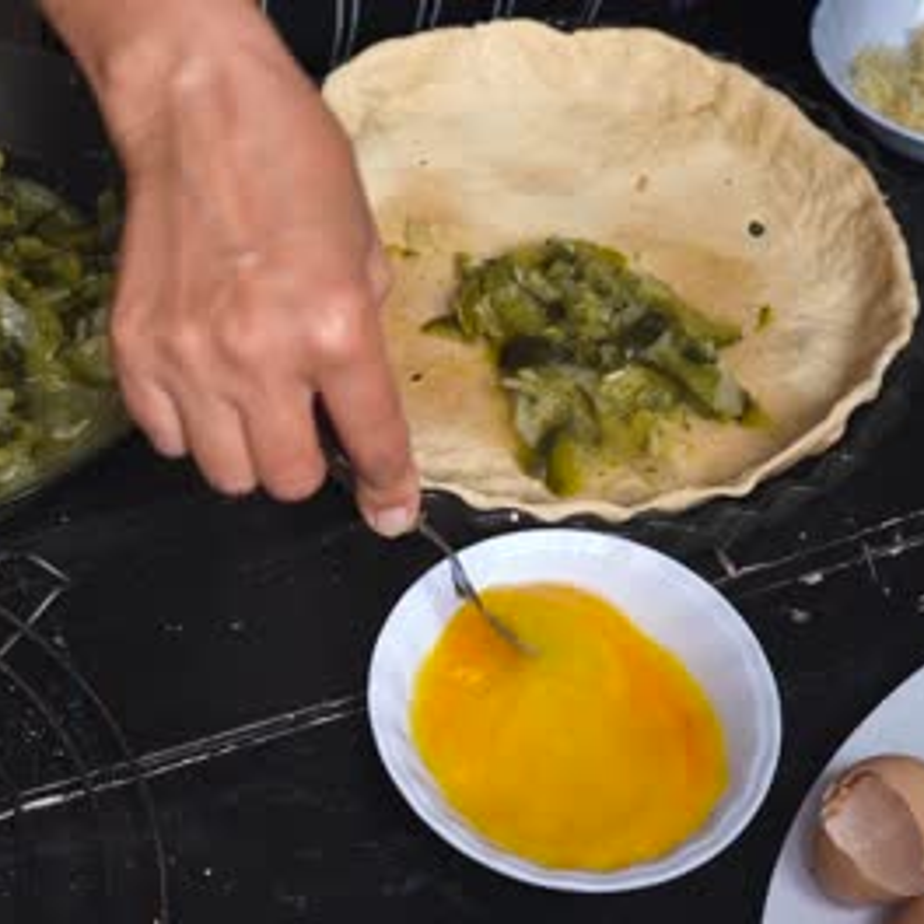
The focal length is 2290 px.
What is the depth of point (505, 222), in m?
0.961
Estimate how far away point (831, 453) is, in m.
0.863
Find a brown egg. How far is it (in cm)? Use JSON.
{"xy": [887, 831], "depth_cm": 74.0}
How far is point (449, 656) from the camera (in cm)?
79.9
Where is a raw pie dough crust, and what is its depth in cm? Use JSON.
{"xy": [649, 204], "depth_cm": 97.3}
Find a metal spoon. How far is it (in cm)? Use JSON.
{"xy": [428, 533], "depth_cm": 80.1}
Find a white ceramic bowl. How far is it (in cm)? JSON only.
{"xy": [656, 617], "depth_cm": 81.0}
